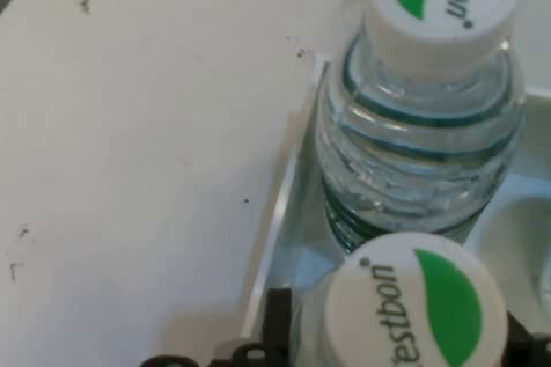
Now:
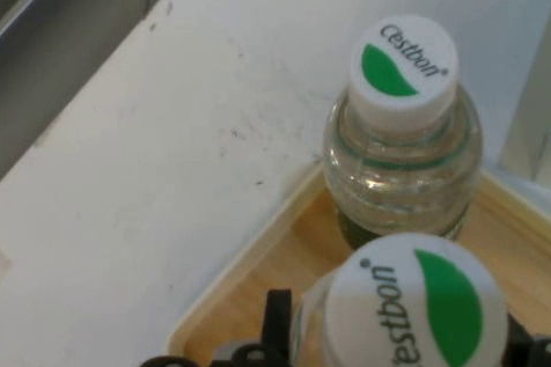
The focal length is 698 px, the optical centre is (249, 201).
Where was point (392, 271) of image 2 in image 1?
moved
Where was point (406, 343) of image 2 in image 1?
moved
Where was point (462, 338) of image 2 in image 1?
moved
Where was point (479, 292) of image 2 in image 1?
moved
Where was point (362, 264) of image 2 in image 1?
moved
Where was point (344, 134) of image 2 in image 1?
moved
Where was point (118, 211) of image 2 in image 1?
out of view
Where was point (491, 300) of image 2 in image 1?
moved
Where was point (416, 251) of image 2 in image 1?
moved
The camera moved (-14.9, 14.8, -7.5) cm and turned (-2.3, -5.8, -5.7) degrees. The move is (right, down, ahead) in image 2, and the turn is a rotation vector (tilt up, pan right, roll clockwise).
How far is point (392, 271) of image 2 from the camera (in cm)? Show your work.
In image 1: it moved, so can't triangulate
Estimated depth ≈ 15.0 cm
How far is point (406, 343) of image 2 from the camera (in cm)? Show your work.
In image 1: it moved, so can't triangulate
Estimated depth ≈ 14.0 cm
